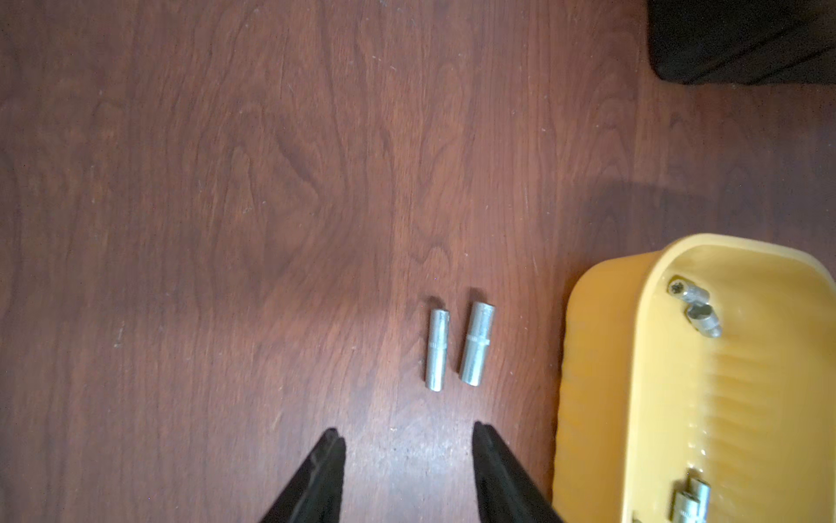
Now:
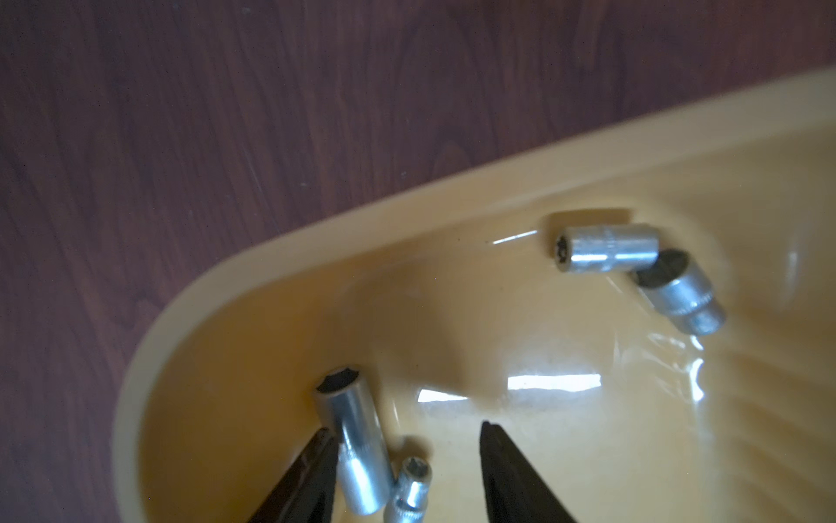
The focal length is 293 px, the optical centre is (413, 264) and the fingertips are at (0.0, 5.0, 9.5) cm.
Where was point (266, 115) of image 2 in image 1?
[542, 172]
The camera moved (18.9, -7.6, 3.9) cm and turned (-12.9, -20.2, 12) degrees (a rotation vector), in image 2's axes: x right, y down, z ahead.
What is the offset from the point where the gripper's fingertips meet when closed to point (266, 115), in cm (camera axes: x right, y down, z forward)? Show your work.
In image 1: (542, 172)
Lens distortion: small
Without the rotation = (542, 172) rotated by (12.9, 20.2, -12) degrees = (684, 2)
Disparity in x = 684 - 266 = 418 px
Pixels from centre = 684 - 413 = 271 px
Depth = (focal length * move right - pixels from centre * move ahead) / disparity = (293 * 18.9 - 271 * 3.9) / 418 = (5537.7 - 1056.9) / 418 = 4480.8 / 418 = 10.7 cm
Right of the camera ~ -5.4 cm
Down from the camera ~ -5.1 cm
From the fingertips = (right, down, depth) - fingertips = (-5.4, -5.1, 10.7) - (0.0, 5.0, 9.5) = (-5.4, -10.1, 1.2) cm
Between the fingers? no
